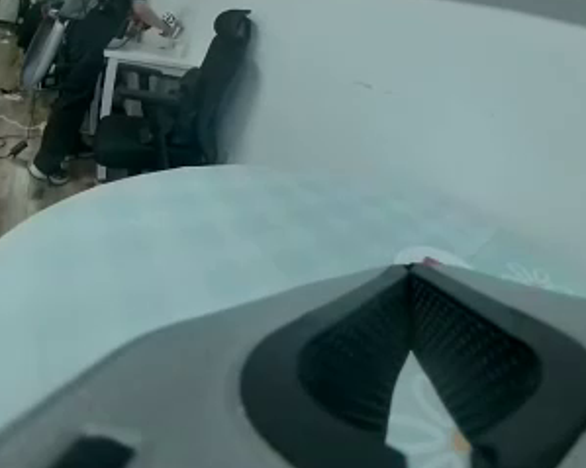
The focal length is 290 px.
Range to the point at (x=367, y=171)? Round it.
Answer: About 99 cm.
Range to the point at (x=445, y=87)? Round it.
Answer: About 69 cm.
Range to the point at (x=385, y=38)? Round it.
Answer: About 79 cm.
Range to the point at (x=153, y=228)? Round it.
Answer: About 45 cm.
